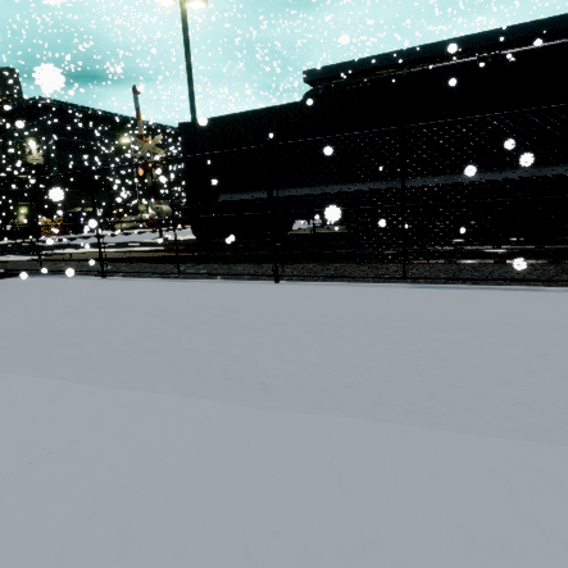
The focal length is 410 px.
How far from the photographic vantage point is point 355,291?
565 centimetres

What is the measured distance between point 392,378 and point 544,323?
5.13 ft

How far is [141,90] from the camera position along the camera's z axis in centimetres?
978

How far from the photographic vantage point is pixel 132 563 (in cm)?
122

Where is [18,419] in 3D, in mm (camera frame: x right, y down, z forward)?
(-1367, 703, 2180)

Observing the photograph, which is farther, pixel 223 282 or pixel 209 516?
pixel 223 282

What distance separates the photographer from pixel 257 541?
1.24m

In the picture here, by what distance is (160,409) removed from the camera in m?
2.15

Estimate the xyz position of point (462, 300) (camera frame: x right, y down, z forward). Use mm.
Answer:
(2107, 196, 4752)

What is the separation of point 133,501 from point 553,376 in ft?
9.46

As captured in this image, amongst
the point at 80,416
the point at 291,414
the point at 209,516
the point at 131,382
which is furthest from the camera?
the point at 131,382

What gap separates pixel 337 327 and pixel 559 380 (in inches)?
73.9

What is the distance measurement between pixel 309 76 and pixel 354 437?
30575 mm

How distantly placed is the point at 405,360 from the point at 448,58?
27.8 meters

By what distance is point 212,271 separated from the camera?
7991 mm

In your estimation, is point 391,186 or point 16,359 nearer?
point 16,359

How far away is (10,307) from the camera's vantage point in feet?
21.6

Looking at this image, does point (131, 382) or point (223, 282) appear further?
point (223, 282)

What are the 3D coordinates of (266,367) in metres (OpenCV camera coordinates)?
(-0.15, 0.76, 3.74)

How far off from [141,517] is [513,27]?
96.0ft

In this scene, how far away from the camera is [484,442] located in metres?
1.66

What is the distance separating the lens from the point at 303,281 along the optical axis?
6.61 meters

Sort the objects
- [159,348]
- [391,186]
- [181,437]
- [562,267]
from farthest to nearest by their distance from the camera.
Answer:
[391,186] → [562,267] → [159,348] → [181,437]
